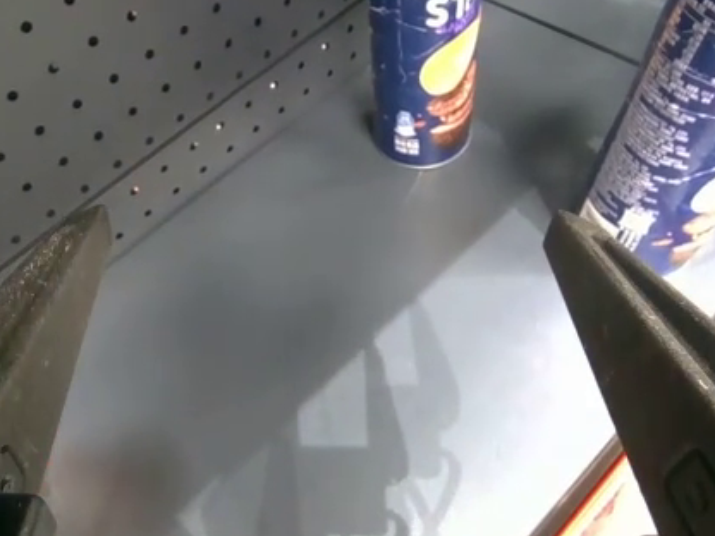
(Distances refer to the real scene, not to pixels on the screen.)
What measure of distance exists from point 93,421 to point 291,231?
0.164m

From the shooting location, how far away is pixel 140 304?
1.114 feet

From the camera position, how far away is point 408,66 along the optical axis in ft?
1.025

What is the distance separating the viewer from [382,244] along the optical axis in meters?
0.355

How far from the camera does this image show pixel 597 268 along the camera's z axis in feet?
0.366

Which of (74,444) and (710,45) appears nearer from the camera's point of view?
(710,45)

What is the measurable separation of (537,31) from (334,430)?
335 mm

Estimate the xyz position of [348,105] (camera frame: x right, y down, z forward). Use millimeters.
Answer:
(-7, -118, 415)

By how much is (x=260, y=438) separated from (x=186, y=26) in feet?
0.756

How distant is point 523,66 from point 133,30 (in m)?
0.276

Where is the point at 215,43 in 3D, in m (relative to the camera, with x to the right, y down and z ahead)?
(-0.084, -0.133, 0.327)

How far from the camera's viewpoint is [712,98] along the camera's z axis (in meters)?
0.229

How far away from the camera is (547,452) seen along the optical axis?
0.954 feet

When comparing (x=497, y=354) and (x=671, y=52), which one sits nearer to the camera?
(x=671, y=52)

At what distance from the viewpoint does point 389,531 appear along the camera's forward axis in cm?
27.3

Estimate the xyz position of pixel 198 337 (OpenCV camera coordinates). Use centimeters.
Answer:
(-9.4, 4.1, 32.7)

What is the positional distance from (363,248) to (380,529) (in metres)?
0.158

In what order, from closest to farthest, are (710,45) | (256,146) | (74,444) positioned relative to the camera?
(710,45) < (74,444) < (256,146)

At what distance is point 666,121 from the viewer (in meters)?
0.249

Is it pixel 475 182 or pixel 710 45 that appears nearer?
pixel 710 45

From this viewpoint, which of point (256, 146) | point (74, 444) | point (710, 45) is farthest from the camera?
point (256, 146)

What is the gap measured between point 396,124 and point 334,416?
7.03 inches

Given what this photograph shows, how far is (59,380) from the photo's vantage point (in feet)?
0.301
